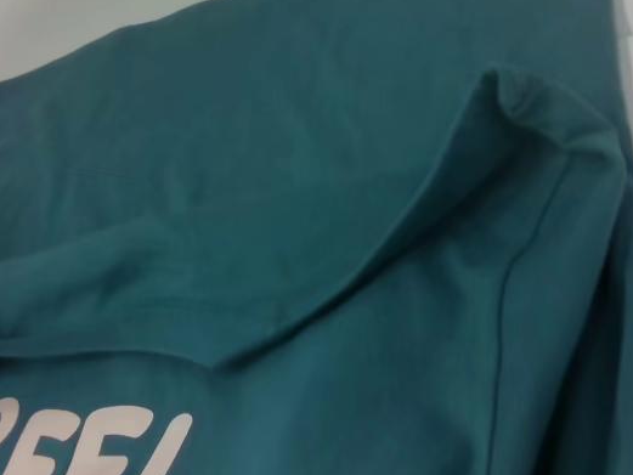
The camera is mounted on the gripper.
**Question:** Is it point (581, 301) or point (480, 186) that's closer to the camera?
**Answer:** point (581, 301)

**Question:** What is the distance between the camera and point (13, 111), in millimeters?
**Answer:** 602

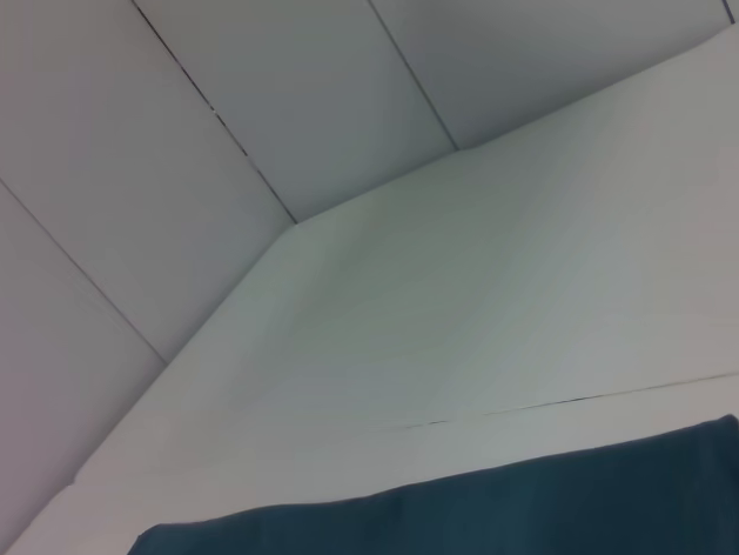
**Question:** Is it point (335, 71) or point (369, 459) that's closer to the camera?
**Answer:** point (369, 459)

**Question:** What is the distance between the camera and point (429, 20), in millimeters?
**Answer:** 941

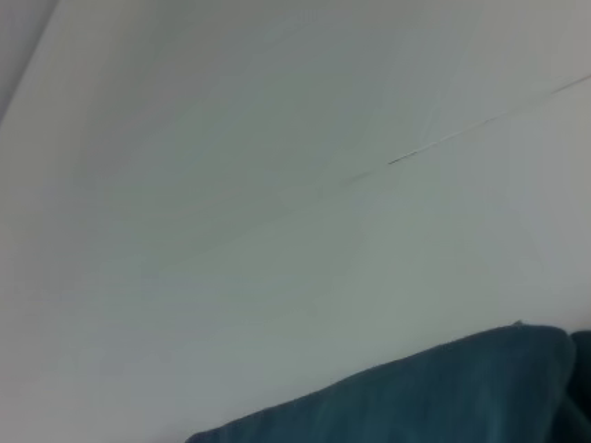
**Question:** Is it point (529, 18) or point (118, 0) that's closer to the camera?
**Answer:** point (529, 18)

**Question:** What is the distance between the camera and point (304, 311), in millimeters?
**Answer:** 378

